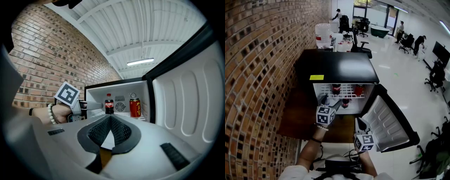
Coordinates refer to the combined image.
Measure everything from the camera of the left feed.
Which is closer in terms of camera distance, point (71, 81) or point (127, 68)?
point (71, 81)

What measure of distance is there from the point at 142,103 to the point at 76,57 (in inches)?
40.15

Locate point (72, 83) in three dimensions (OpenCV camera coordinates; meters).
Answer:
(-0.543, -0.074, 0.623)

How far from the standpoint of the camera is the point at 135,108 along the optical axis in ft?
0.914

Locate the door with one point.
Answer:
(186, 105)

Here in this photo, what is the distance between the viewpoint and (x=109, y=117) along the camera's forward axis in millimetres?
99

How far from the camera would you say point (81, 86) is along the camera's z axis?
2.469ft

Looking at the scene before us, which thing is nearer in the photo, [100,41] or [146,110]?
[146,110]

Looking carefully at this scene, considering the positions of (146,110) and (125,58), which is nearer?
(146,110)

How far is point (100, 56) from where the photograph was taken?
130.0 centimetres

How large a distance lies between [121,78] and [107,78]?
2.098 m

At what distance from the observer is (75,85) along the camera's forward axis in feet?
2.188

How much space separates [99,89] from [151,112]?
310 mm

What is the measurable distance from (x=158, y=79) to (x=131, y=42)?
1.983 m

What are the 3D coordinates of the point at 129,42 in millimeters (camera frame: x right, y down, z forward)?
(565, -1522, 1392)

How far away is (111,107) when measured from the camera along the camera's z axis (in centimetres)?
34.4

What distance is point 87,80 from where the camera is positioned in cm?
87.3

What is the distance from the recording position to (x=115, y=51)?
168.8 cm
